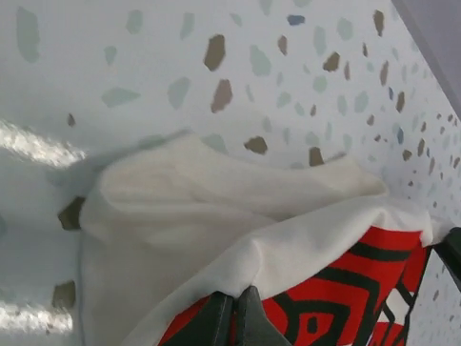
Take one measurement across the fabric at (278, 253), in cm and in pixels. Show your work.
Physical size ~ 18.6 cm
Edge pixels: (82, 247), (411, 258)
Size in the image = sqrt((411 - 82)**2 + (258 - 247)**2) = 329 px
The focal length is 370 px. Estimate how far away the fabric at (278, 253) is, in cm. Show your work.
Depth = focal length * physical size / size in the image = 370 * 18.6 / 329 = 20.9 cm
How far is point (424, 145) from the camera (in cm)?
40.0
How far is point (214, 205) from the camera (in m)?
0.211
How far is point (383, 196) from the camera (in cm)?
21.3
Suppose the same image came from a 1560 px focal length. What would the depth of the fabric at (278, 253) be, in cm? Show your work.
Depth = focal length * physical size / size in the image = 1560 * 18.6 / 329 = 88.2 cm
